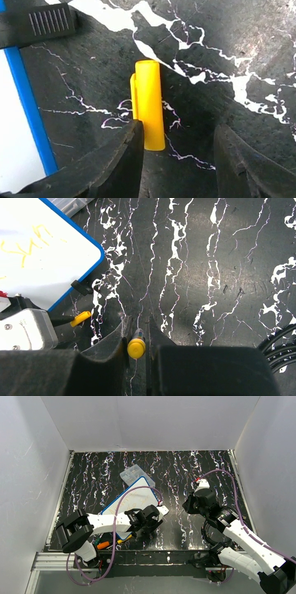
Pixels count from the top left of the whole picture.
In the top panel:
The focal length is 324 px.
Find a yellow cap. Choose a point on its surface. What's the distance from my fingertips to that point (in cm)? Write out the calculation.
Where the fingertips would meet: pixel (177, 128), depth ≈ 14.9 cm
Yellow cap: pixel (148, 103), depth ≈ 14.8 cm
Forward = object depth - fingertip depth = 14.8 - 14.9 = -0.1 cm
Right of the fingertips ≈ -1.3 cm
Down from the fingertips ≈ -1.2 cm
Distance = √(forward² + right² + down²) = √((-0.1)² + (-1.3)² + (-1.2)²) = 1.8 cm
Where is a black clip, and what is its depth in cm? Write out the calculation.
Location: (31, 26)
Opposite edges: (28, 8), (33, 43)
Apparent size = √((33 - 28)² + (43 - 8)²) = 35 px
Actual size ≈ 1.3 cm
Distance = focal length × actual size / apparent size = 324 × 1.3 / 35 = 12.0 cm
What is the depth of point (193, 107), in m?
0.159
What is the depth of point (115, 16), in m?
0.148
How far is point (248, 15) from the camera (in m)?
0.147
